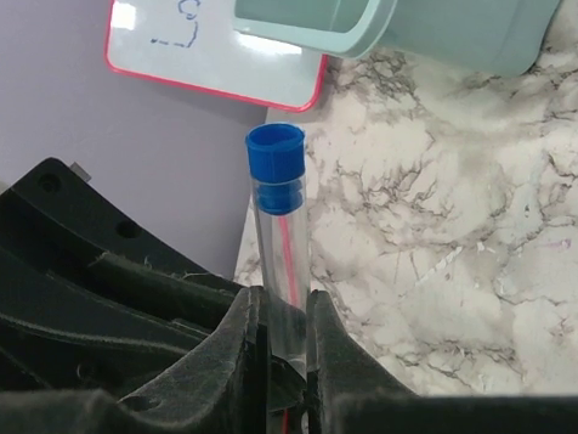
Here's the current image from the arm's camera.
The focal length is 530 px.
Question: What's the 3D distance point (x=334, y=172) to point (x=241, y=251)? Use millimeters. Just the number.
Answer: 279

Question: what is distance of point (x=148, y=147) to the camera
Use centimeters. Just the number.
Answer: 79.5

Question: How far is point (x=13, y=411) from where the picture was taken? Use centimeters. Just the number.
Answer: 3.4

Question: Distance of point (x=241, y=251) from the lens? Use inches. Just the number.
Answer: 32.1

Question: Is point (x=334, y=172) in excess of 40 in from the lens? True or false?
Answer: false

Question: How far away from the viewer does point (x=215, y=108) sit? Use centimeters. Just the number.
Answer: 81.8

